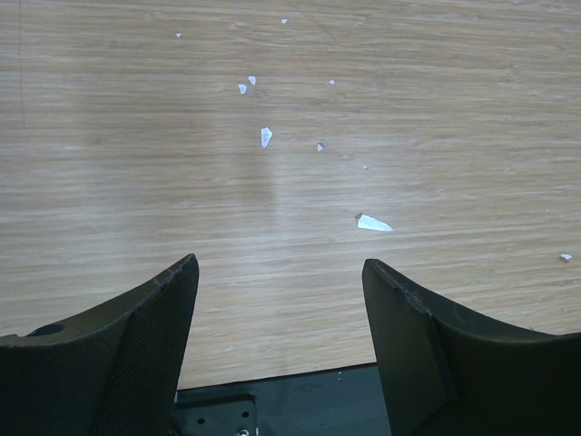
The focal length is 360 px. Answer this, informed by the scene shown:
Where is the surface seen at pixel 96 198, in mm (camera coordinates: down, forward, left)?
(-17, 275, 151)

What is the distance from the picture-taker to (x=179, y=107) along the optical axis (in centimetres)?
27.4

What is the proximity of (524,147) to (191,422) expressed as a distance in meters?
0.409

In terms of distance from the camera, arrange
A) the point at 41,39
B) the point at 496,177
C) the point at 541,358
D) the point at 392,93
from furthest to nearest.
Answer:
the point at 496,177 > the point at 392,93 > the point at 41,39 > the point at 541,358

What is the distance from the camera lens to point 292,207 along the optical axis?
30.8cm

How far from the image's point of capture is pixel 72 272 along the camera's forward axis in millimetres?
282

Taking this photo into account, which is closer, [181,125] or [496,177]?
[181,125]

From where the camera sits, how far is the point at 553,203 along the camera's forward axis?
14.32 inches

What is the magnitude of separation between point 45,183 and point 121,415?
24.9 centimetres

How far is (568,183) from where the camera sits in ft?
1.189

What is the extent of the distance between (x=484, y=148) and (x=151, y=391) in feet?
1.131

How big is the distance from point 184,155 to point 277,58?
4.19 inches

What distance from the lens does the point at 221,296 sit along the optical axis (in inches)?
12.25

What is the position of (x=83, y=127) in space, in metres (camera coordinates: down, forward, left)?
(-0.069, 0.264, 0.155)

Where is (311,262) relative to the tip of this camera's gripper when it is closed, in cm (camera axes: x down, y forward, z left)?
(2.0, 17.3, -2.2)

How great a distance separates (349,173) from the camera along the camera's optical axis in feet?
1.027

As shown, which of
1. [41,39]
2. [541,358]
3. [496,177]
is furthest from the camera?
[496,177]

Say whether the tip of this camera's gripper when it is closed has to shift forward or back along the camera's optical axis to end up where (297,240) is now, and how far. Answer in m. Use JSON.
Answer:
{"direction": "forward", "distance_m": 0.166}

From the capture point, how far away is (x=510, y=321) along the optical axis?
38.3cm

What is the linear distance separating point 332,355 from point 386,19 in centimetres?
30.5

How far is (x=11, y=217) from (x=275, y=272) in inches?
8.23

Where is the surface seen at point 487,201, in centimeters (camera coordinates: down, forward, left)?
(-1.8, 34.7, -19.3)

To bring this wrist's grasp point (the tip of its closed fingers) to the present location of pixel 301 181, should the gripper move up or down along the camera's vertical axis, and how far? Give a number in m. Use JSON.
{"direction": "up", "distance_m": 0.051}

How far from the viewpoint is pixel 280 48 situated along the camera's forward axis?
28.1cm

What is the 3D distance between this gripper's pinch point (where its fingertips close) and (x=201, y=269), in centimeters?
17.2

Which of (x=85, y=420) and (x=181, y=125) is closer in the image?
(x=85, y=420)
